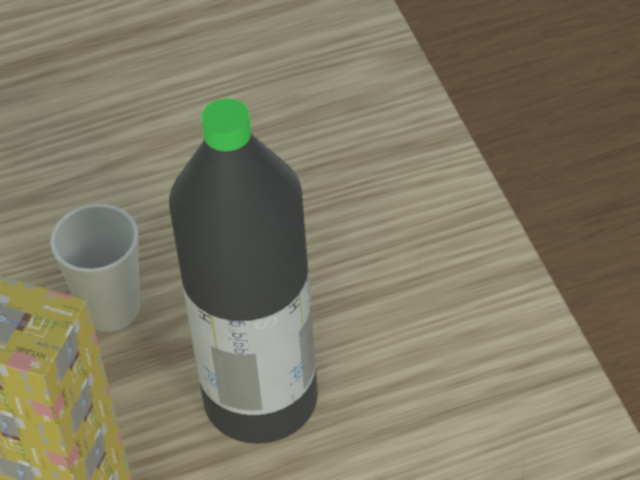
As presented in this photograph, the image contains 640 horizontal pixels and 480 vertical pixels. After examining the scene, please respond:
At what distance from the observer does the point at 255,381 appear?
1203mm

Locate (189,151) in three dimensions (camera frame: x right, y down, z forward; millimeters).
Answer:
(-112, -76, 1454)

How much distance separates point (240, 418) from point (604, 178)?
1326 mm

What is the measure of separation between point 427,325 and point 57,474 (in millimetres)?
382

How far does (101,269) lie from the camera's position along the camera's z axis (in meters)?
1.263

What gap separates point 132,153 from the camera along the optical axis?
145.6 cm

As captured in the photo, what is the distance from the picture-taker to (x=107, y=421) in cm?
107.5

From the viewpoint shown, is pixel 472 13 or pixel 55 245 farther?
pixel 472 13

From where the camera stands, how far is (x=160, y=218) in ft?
4.622

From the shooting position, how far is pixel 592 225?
7.902 ft

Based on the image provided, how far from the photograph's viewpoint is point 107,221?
1.312 meters

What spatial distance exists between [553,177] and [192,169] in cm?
144.7

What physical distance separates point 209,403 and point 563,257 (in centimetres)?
120.0

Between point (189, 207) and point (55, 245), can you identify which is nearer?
point (189, 207)

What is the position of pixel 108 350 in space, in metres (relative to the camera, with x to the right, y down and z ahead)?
(-0.165, 0.086, 1.327)

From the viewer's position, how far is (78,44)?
1542 millimetres

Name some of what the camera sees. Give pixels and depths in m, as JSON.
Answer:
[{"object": "cup", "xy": [98, 248], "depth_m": 1.333}]
